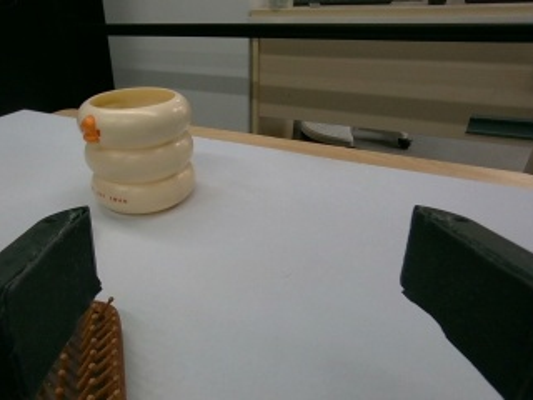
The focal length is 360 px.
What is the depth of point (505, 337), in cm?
7.0
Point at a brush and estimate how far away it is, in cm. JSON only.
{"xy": [94, 357], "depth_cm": 18.5}
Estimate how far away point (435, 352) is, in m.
0.202
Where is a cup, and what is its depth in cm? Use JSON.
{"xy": [137, 150], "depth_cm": 30.9}
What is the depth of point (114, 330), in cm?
19.5
